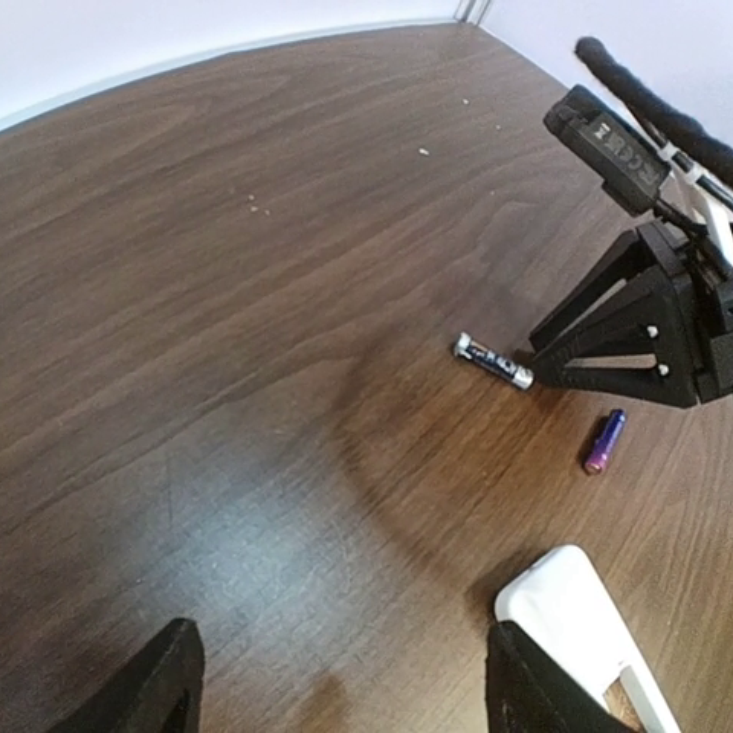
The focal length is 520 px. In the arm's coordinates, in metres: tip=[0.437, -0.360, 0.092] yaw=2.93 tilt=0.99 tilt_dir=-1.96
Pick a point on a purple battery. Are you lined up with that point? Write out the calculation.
Purple battery: pixel (607, 440)
Where the gripper would land if it went straight down: (280, 652)
Error right in the picture ≈ 0.160 m
Error up in the picture ≈ 0.096 m
Picture right, in the arm's axes = (cos(yaw), sin(yaw)) = (cos(2.93), sin(2.93)) = (-0.978, 0.210)
Picture up, in the arm's axes = (-sin(yaw), cos(yaw)) = (-0.210, -0.978)
Move = error right × picture right + error up × picture up = 0.160 × (-0.978, 0.210) + 0.096 × (-0.210, -0.978) = (-0.177, -0.060) m
New position = tip + move = (0.437, -0.360) + (-0.177, -0.060) = (0.260, -0.420) m
Distance to move = √((-0.177)² + (-0.060)²) = 0.187 m
Lined up (within 0.02 m)? 0.187 ≥ 0.02, so no
